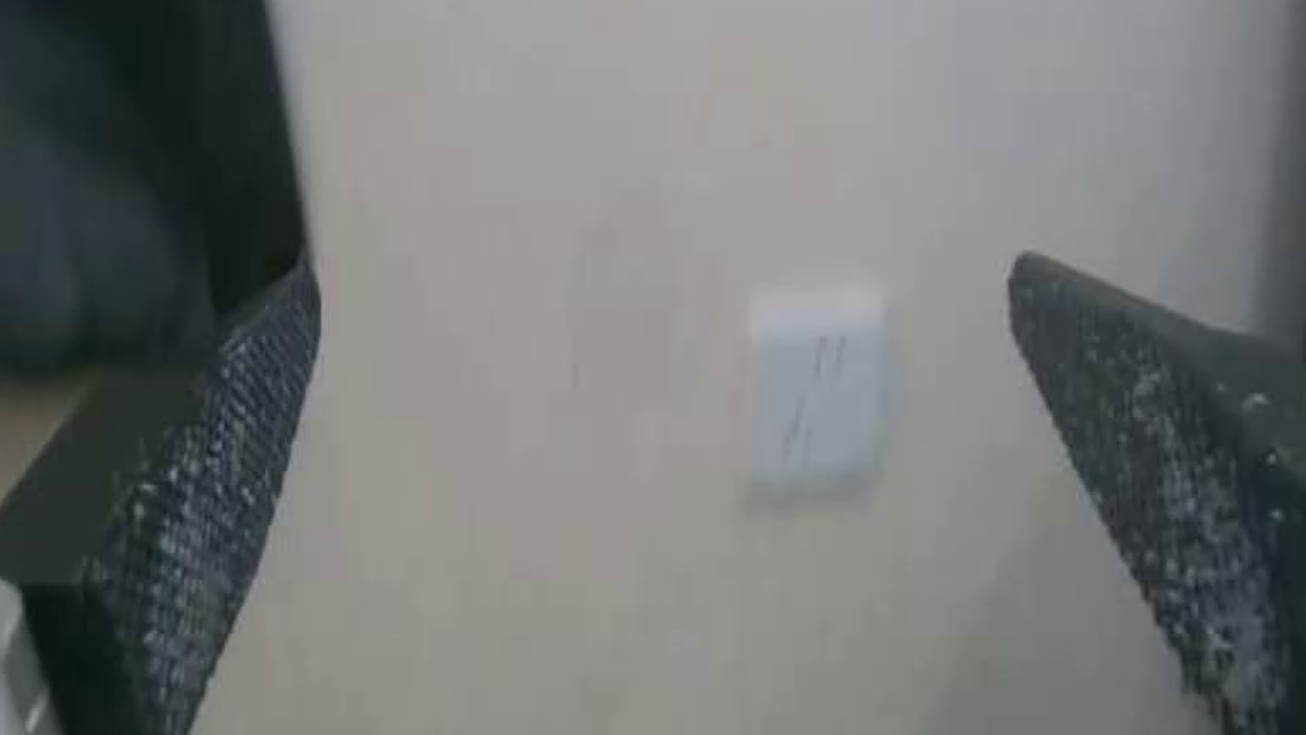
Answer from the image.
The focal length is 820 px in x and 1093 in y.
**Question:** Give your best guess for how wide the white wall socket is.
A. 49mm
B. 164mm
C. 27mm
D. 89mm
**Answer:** D

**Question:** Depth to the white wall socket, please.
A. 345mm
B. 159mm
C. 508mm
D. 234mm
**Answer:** C

